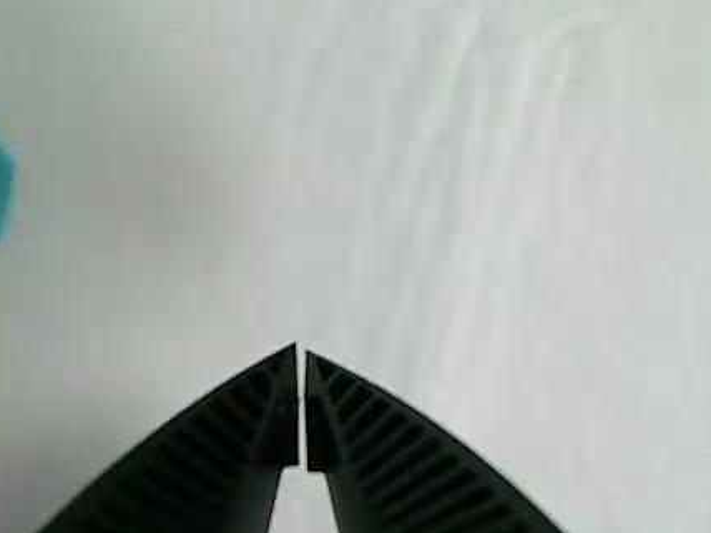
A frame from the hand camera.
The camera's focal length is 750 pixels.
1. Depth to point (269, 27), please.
Approx. 19.8 centimetres.
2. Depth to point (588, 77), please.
Approx. 18.9 centimetres.
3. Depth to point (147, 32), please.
Approx. 20.2 centimetres.
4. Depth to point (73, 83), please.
Approx. 20.6 centimetres.
